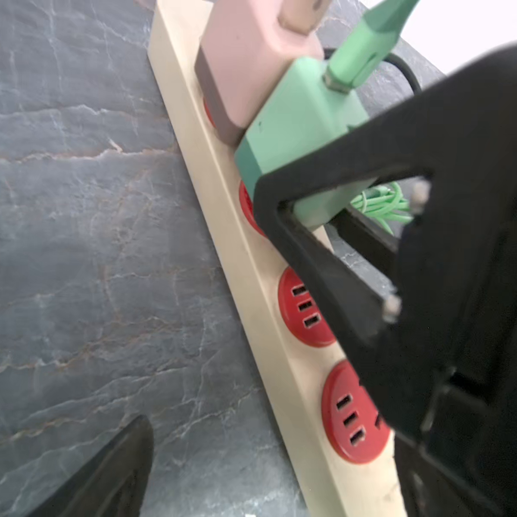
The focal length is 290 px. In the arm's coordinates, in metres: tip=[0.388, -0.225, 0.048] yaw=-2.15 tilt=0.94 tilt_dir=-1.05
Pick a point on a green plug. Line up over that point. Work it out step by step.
Green plug: pixel (356, 58)
Where the gripper would land: (225, 411)
Gap right in the image ≈ -0.004 m
Gap up in the image ≈ 0.094 m
Image right, in the arm's axes = (cos(yaw), sin(yaw)) = (cos(-2.15), sin(-2.15)) = (-0.547, -0.837)
Image up, in the arm's axes = (-sin(yaw), cos(yaw)) = (0.837, -0.547)
Move = gap right × image right + gap up × image up = -0.004 × (-0.547, -0.837) + 0.094 × (0.837, -0.547) = (0.081, -0.048) m
Target = tip + move = (0.388, -0.225) + (0.081, -0.048) = (0.469, -0.273) m
Length of the move = √(0.081² + (-0.048)²) = 0.094 m
Lined up to begin with (within 0.02 m)? 0.094 ≥ 0.02, so no
